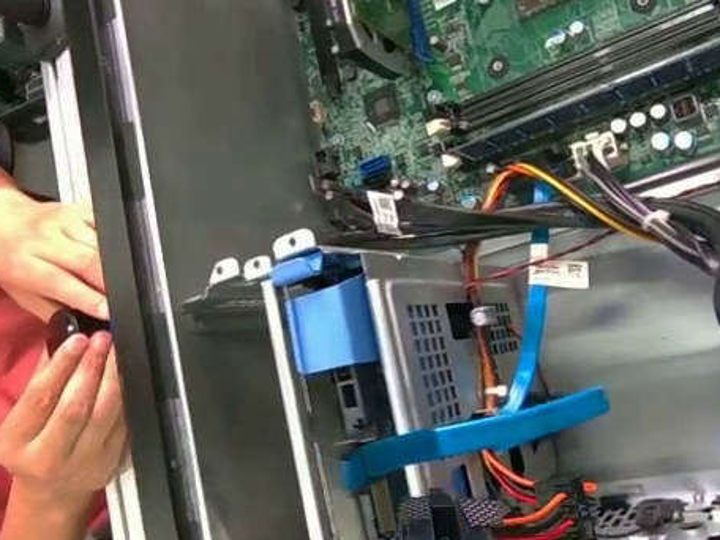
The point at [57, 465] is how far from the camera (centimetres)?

46.8 centimetres

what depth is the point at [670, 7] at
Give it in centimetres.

28.0 centimetres

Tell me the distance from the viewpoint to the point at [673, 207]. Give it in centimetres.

23.1 centimetres

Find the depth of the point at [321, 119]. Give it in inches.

15.3 inches

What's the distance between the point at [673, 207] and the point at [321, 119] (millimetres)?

223 millimetres

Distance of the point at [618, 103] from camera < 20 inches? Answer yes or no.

yes

